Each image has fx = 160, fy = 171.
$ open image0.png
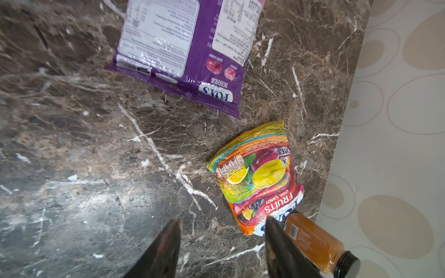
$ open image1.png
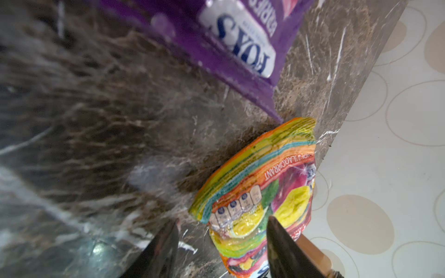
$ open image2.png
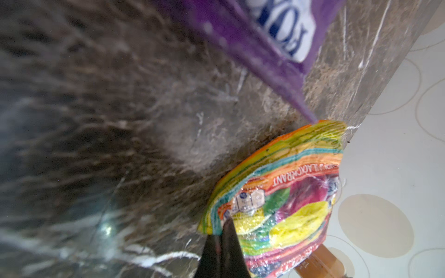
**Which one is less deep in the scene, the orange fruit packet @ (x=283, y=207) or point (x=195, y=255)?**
the orange fruit packet @ (x=283, y=207)

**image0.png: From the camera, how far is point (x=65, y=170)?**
14.2 cm

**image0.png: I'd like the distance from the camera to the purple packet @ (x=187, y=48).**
14.4 cm

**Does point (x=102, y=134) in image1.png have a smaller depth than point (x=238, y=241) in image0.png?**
yes

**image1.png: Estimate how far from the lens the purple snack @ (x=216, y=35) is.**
5.0 cm

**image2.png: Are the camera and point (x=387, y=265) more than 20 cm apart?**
yes

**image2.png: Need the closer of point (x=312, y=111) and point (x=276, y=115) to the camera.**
point (x=276, y=115)

